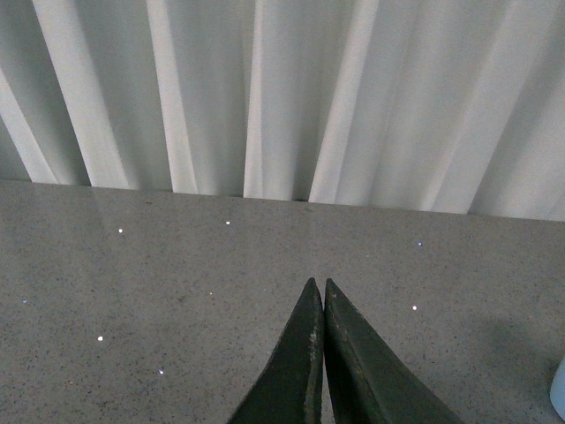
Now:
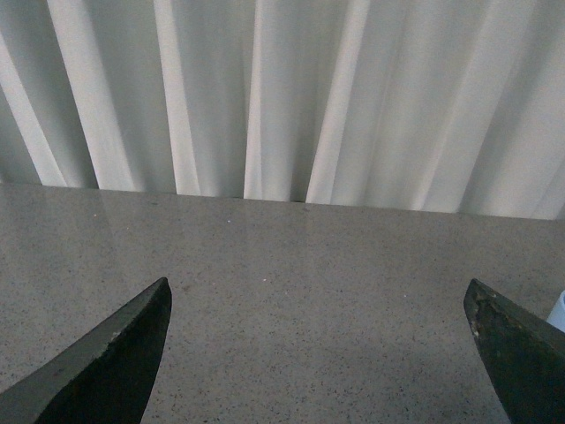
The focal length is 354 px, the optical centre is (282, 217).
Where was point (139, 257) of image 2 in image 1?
[132, 263]
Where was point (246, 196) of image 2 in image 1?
[246, 194]
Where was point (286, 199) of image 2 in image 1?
[288, 197]
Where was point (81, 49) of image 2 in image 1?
[66, 37]
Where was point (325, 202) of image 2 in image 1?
[329, 202]
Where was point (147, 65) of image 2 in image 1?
[139, 56]
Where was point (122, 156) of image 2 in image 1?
[114, 153]
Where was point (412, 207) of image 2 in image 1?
[421, 207]
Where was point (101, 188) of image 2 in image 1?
[93, 185]
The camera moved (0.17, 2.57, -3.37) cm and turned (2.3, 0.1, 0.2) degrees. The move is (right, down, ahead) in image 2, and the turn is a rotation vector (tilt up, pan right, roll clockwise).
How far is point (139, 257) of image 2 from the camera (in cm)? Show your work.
Same point in image 1: (132, 263)
Lens distortion: small
With the camera's turn undone = (132, 263) rotated by (-2.3, -0.1, -0.2) degrees = (131, 278)
Shift in y = 278 - 257 = 21 px
Pixels from centre = 278 - 217 = 61 px
Depth = (focal length * move down - pixels from centre * move ahead) / shift = (354 * 2.57 - 61 * (-3.37)) / 21 = (909.78 - (-205.57)) / 21 = 1115.35 / 21 = 53.1 cm
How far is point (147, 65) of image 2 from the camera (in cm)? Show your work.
Same point in image 1: (139, 56)
Lens distortion: small
With the camera's turn undone = (139, 56) rotated by (-2.3, -0.1, -0.2) degrees = (140, 73)
Shift in y = 73 - 65 = 8 px, too small to triangulate
Depth ~ 56.9 cm
